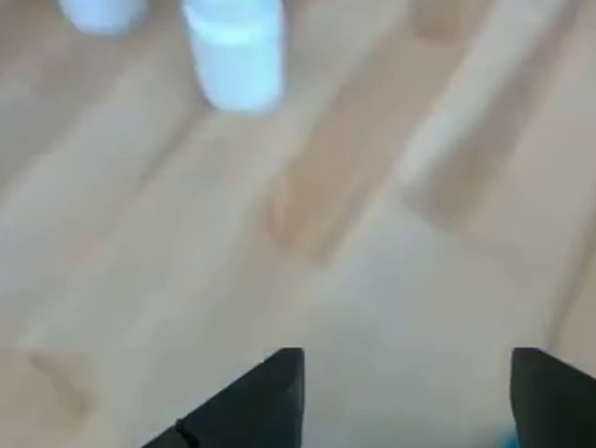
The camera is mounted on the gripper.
Measured from the fingertips, the bottle at (233, 10) is 184 millimeters away.
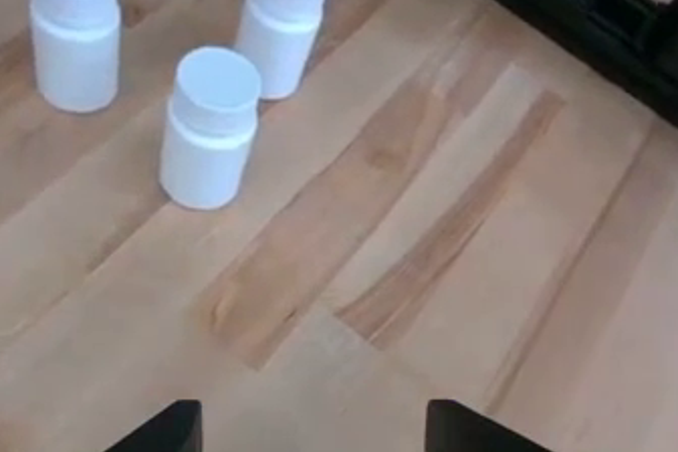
Measured from the fingertips, the round white cap at (218, 81) is 204 millimeters away.
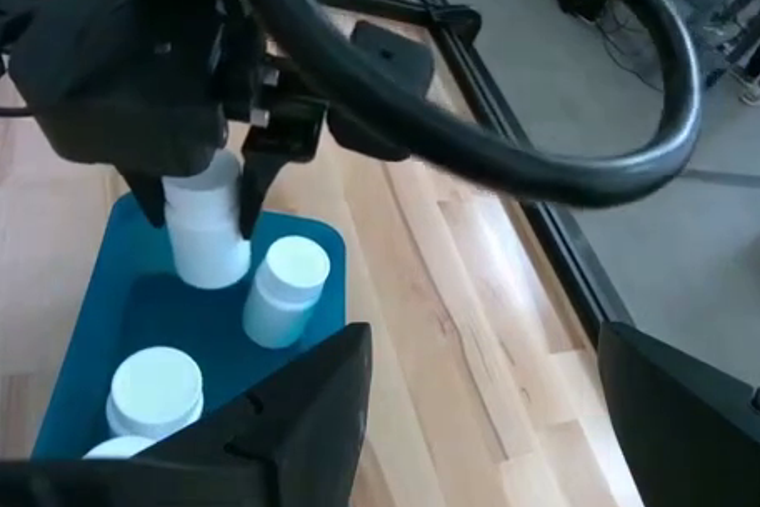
Measured from the fingertips, the round white cap at (295, 267) is 213 millimeters away.
